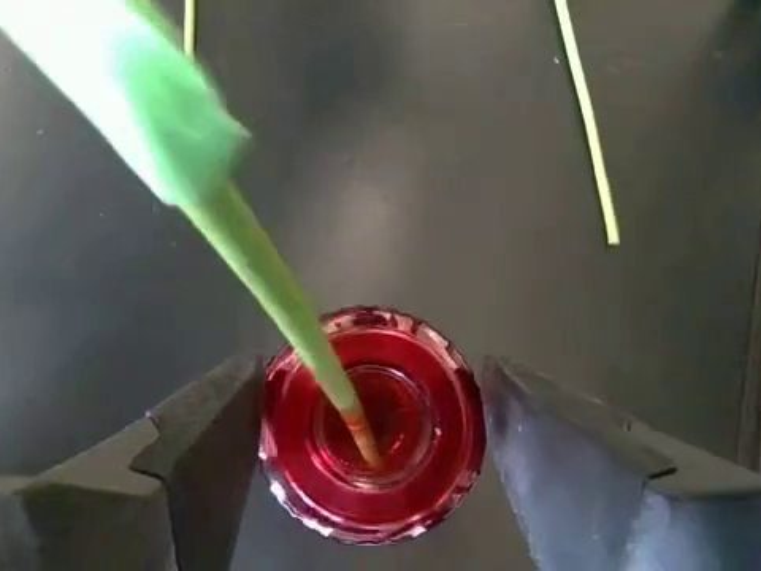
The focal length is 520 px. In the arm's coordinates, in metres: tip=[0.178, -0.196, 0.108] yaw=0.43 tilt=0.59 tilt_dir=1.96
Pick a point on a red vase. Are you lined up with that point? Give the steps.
Red vase: pixel (446, 395)
Where the gripper would land: (379, 379)
Gap right in the image ~ 0.012 m
Gap up in the image ~ -0.003 m
Image right, in the arm's axes = (cos(yaw), sin(yaw)) = (cos(0.43), sin(0.43)) = (0.909, 0.417)
Image up, in the arm's axes = (-sin(yaw), cos(yaw)) = (-0.417, 0.909)
Move = gap right * image right + gap up * image up = 0.012 * (0.909, 0.417) + (-0.003) * (-0.417, 0.909) = (0.012, 0.002) m
New position = tip + move = (0.178, -0.196) + (0.012, 0.002) = (0.190, -0.194) m
Distance to move = sqrt(0.012**2 + 0.002**2) = 0.012 m
Lined up (within 0.02 m)? 0.012 < 0.02, so yes
